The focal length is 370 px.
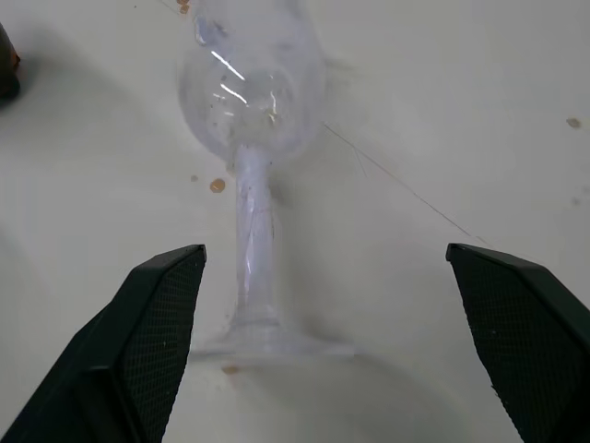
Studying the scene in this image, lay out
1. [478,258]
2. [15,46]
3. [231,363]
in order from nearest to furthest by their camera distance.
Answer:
[478,258], [231,363], [15,46]

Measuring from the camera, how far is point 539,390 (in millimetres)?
66

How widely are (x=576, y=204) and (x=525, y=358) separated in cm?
14.4

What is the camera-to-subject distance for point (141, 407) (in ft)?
0.20

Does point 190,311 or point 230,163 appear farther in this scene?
point 230,163

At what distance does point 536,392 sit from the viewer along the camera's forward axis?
0.07m

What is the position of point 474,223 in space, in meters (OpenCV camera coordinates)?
(0.087, 0.001, 0.173)

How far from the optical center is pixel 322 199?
0.18 metres

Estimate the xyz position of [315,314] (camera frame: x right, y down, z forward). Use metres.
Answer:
(0.011, 0.040, 0.160)

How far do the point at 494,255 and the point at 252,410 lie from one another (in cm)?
11.0

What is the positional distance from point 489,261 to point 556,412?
1.27 inches

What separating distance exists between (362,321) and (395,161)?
0.284 ft

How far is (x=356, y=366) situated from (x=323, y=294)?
0.03 metres

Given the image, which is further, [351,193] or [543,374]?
[351,193]

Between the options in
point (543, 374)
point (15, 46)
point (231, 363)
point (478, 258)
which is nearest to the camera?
point (543, 374)

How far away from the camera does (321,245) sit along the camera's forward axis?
0.568 feet

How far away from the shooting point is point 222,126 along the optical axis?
194 millimetres

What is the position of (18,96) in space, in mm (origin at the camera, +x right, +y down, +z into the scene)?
(-168, -78, 221)

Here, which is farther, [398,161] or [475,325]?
[398,161]

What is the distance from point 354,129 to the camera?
0.20m

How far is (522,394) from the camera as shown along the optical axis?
7.1 centimetres

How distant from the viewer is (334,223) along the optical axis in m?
0.18

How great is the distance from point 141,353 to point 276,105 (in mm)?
157
